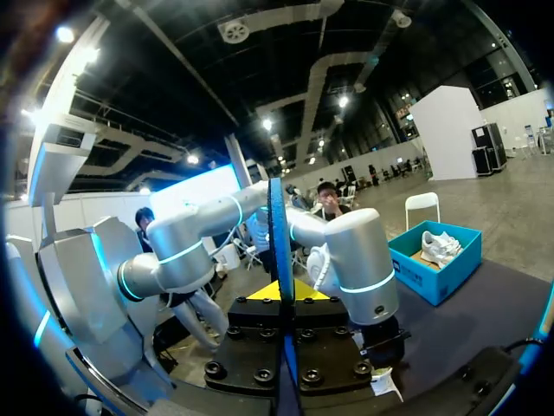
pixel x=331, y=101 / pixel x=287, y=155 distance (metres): 2.85
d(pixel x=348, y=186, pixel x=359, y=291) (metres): 7.08
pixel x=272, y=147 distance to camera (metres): 6.82
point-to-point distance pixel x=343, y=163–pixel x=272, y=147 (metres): 2.91
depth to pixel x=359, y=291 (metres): 0.24
